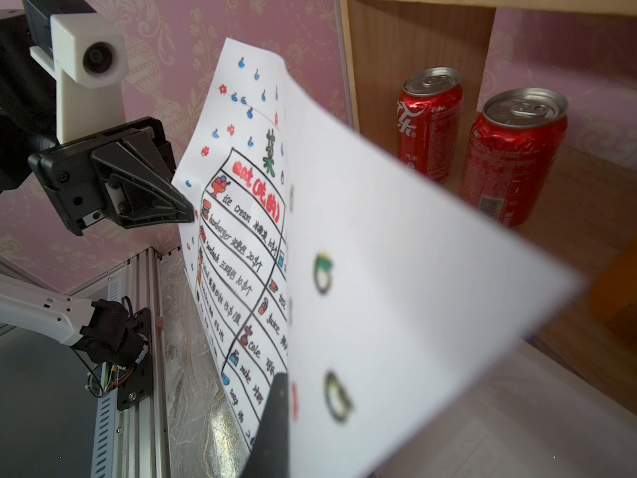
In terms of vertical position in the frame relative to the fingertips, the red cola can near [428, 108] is further up.
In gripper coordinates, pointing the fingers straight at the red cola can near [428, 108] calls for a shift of 6in right and 3in up.
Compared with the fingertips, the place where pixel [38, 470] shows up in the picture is lower.
